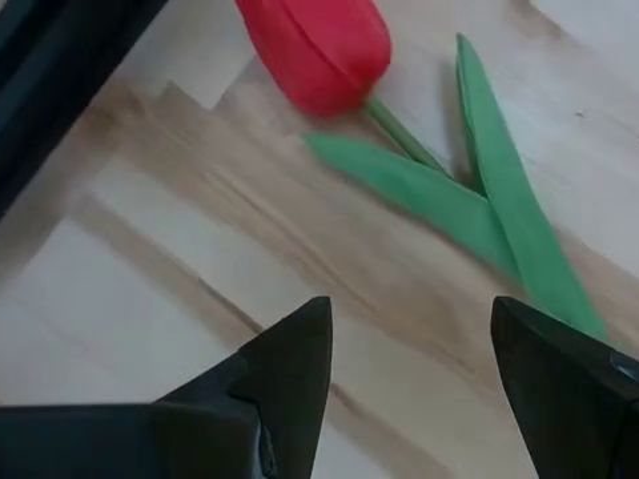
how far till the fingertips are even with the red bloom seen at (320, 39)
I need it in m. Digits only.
0.03
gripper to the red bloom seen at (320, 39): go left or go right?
left
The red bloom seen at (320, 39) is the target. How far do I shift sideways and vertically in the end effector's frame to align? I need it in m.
left by 0.02 and up by 0.07
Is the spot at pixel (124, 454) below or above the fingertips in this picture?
below
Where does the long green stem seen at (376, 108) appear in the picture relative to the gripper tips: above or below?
above
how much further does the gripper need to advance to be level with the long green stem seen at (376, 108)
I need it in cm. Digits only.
5
